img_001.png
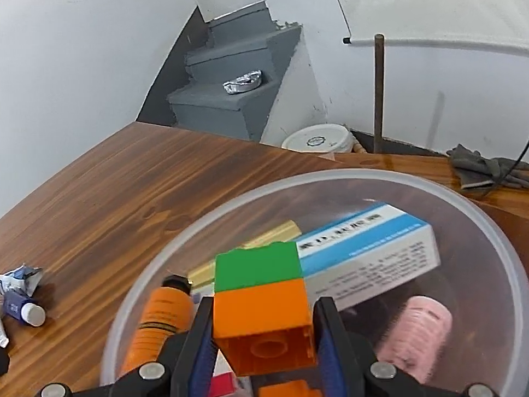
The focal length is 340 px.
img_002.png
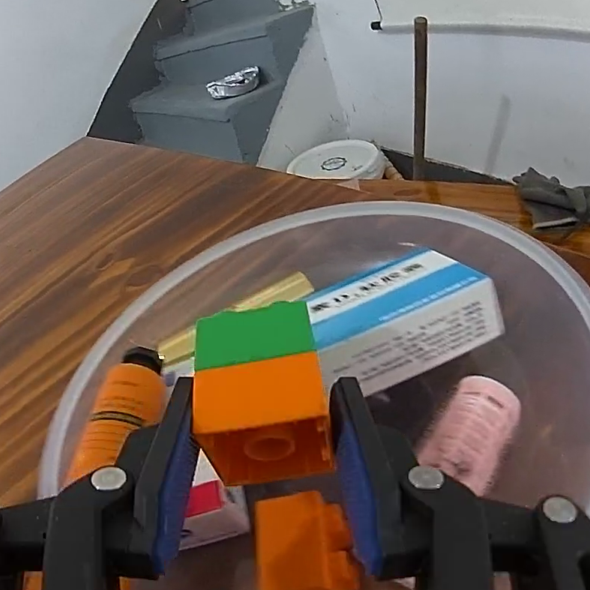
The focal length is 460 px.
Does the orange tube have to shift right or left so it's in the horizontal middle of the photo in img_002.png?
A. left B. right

B

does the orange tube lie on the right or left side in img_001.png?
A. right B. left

B

